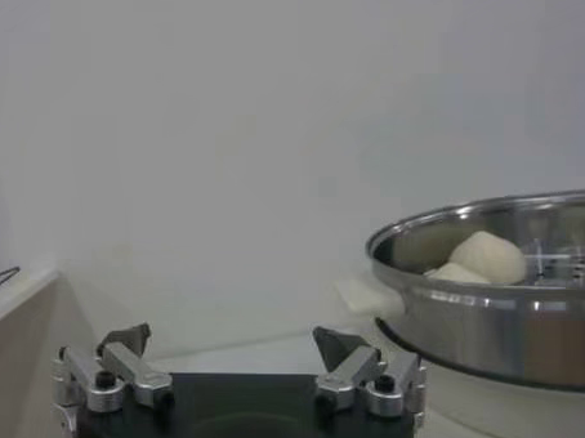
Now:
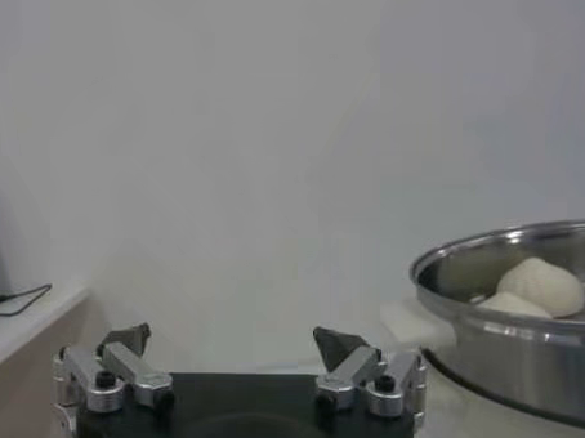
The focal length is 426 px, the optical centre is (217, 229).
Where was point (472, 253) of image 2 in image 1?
[425, 228]
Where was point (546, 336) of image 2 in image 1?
[486, 302]
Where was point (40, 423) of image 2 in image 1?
[13, 405]
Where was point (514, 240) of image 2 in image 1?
[463, 215]
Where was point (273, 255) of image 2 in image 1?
[241, 234]
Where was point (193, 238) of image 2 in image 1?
[162, 219]
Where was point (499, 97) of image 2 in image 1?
[456, 78]
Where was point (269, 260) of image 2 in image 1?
[237, 239]
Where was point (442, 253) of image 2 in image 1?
[397, 228]
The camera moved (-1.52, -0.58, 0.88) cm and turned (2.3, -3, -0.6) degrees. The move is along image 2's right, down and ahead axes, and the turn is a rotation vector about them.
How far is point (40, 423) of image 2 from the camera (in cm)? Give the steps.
Match in image 1: (13, 405)
Lens distortion: small
With the camera's turn undone = (13, 405) rotated by (-2.3, 3, 0.6) degrees = (35, 419)
Parallax in x = 35 − 40 = -5 px, too small to triangulate
Depth ≈ 85.1 cm
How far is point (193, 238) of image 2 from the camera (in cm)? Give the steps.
Match in image 1: (162, 219)
Lens distortion: small
With the camera's turn undone = (162, 219) rotated by (-2.3, 3, 0.6) degrees = (185, 236)
Parallax in x = 185 − 193 = -8 px, too small to triangulate
Depth ≈ 73.7 cm
